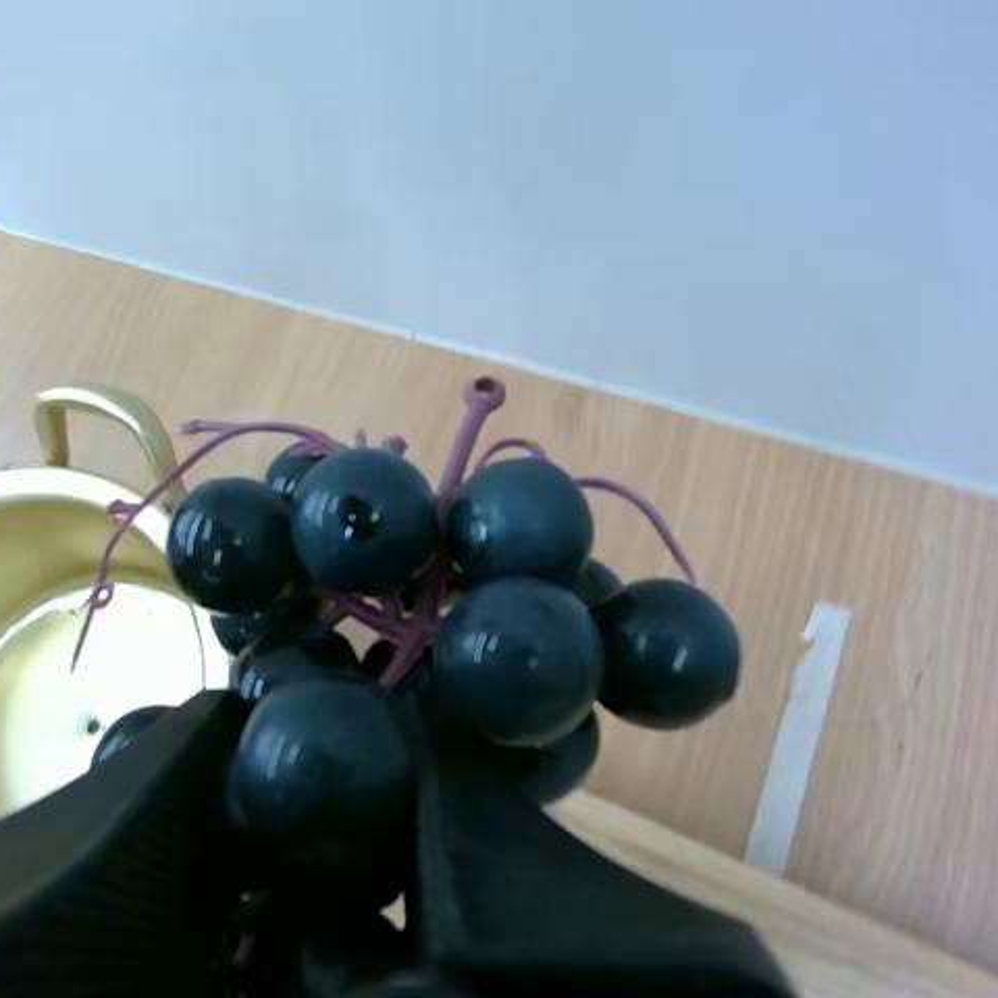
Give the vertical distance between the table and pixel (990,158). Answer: about 0.140 metres
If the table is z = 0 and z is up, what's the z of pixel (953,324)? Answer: about 0.084 metres
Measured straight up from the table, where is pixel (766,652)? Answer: about 0.000 metres
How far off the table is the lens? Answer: about 0.293 metres
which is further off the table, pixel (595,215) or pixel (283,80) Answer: pixel (283,80)
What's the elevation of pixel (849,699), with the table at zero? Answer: about 0.000 metres
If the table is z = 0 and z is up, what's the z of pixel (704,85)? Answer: about 0.149 metres
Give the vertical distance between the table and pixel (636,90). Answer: about 0.144 metres
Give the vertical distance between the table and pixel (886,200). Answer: about 0.124 metres
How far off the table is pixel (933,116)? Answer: about 0.149 metres
